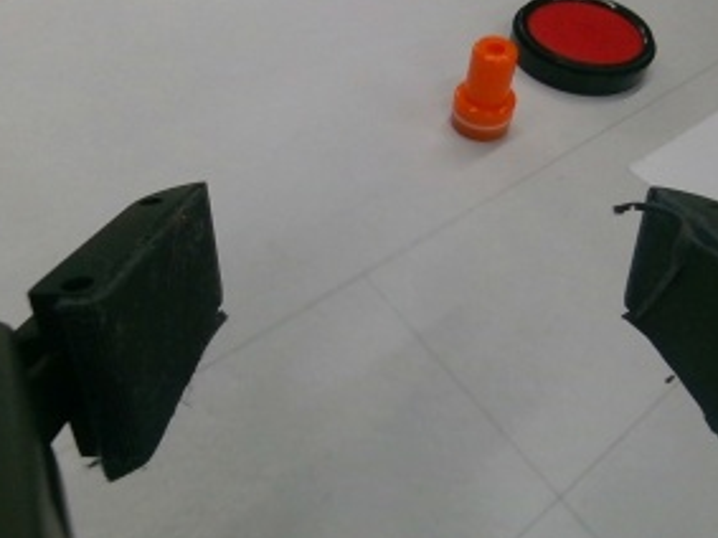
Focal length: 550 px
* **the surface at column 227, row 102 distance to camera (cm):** 23.8
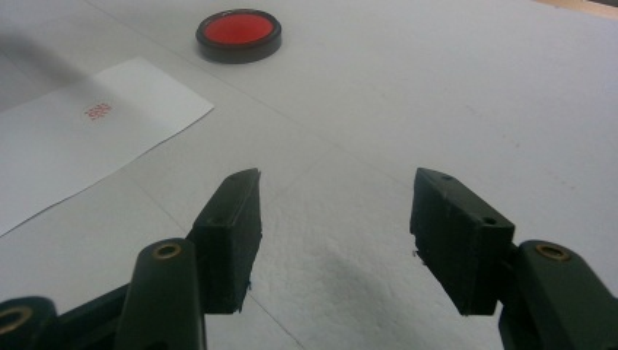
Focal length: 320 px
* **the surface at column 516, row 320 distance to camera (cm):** 6.5
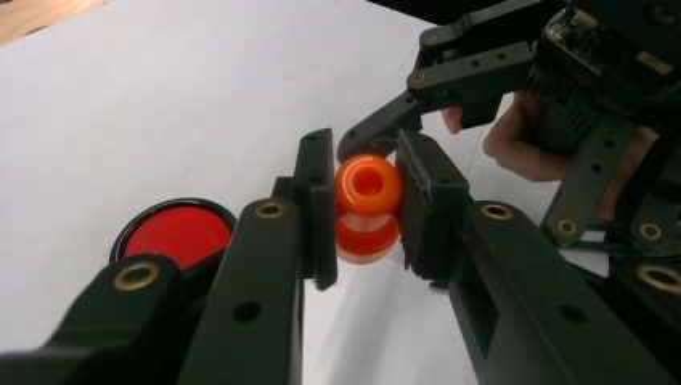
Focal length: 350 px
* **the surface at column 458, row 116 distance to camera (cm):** 16.9
